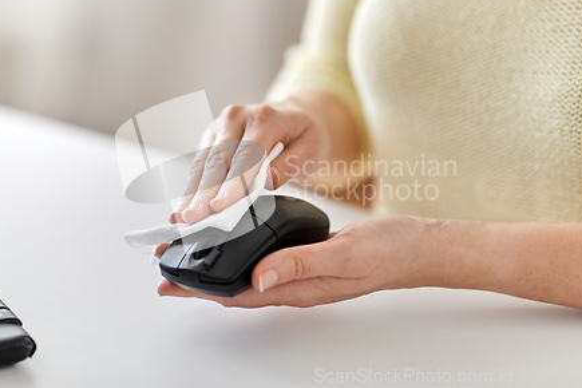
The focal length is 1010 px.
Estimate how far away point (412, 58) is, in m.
0.88
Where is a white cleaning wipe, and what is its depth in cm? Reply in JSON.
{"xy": [212, 220], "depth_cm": 61.3}
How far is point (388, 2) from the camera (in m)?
0.88
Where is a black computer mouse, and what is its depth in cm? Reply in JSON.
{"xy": [245, 246], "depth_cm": 60.0}
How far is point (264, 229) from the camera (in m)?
0.61
